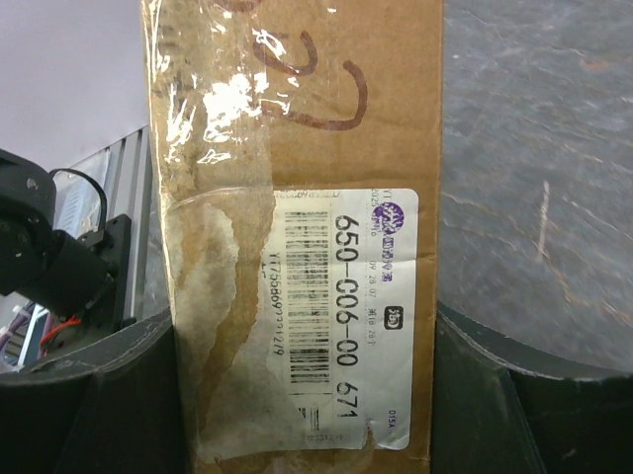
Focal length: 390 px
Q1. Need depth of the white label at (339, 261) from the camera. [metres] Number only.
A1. 0.095

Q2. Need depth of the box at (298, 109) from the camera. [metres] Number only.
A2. 0.090

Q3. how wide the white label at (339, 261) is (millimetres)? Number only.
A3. 37

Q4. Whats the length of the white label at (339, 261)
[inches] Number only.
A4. 2.7

